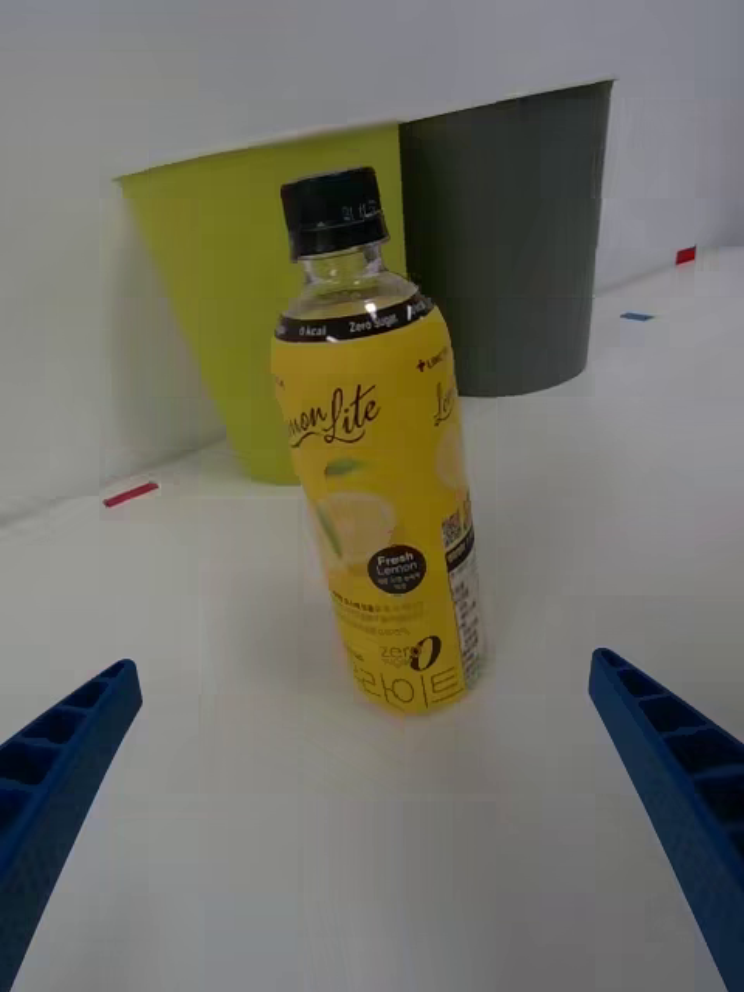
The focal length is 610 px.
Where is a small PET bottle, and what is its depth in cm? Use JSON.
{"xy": [382, 481], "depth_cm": 20.2}
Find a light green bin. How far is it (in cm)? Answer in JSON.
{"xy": [258, 295], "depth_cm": 38.8}
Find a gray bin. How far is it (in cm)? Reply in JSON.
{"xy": [506, 233], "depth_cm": 47.6}
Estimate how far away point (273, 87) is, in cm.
50.4
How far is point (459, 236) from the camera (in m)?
0.485
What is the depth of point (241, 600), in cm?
35.9
